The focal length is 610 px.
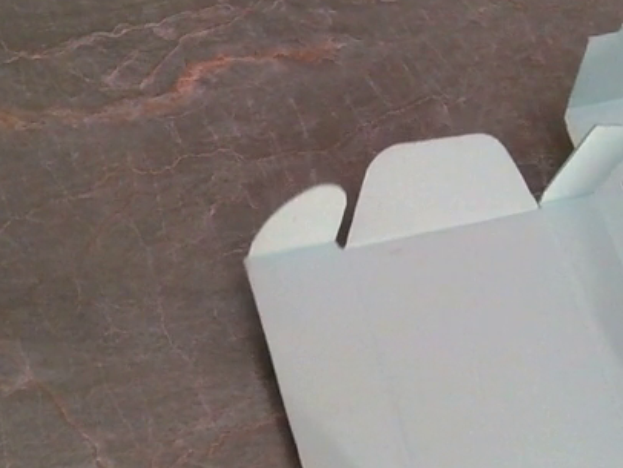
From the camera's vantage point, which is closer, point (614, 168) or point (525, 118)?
point (614, 168)

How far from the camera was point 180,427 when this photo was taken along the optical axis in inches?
8.06

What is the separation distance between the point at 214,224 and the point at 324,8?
0.456ft

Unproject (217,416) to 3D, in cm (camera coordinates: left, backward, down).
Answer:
(3.3, -21.0, 6.5)

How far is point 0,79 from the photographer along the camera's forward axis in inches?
9.61

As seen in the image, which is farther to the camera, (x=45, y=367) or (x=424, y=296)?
(x=424, y=296)

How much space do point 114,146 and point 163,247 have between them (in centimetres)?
4.7

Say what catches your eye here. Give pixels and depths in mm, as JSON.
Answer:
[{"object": "base panel", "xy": [494, 392], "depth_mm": 238}]

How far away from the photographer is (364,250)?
0.799 feet

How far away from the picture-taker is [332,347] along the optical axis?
22.8cm

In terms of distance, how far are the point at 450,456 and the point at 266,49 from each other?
0.198 metres

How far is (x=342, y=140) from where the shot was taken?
0.921 ft

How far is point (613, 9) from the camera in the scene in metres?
0.394

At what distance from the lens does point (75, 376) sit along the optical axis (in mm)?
203

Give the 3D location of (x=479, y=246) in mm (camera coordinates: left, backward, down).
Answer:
(-73, -260, 6)

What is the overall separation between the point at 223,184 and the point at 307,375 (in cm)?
8.6

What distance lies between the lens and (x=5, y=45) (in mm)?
251

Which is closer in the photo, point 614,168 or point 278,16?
point 614,168
